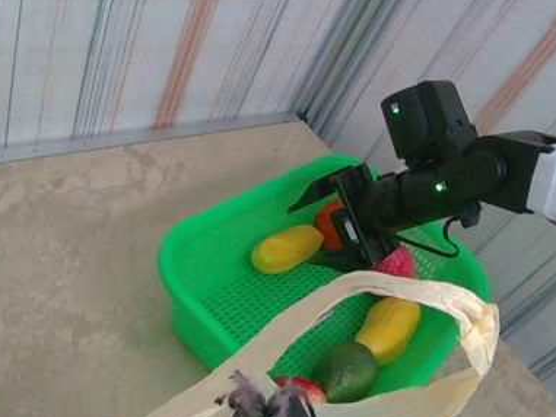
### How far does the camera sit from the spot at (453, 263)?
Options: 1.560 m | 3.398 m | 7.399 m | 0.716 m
0.716 m

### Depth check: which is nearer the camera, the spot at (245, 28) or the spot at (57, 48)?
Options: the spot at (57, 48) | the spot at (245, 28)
the spot at (57, 48)

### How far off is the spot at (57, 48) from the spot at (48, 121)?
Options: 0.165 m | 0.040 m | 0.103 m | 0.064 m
0.103 m

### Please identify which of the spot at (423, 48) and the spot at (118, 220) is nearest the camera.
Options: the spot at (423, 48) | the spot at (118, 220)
the spot at (118, 220)

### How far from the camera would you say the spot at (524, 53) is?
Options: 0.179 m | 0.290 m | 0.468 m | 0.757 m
0.757 m

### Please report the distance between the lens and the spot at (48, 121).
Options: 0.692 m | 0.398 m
0.692 m

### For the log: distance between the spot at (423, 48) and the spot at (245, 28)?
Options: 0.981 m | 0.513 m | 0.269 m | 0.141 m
0.269 m

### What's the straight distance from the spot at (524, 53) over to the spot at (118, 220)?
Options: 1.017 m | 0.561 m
0.561 m

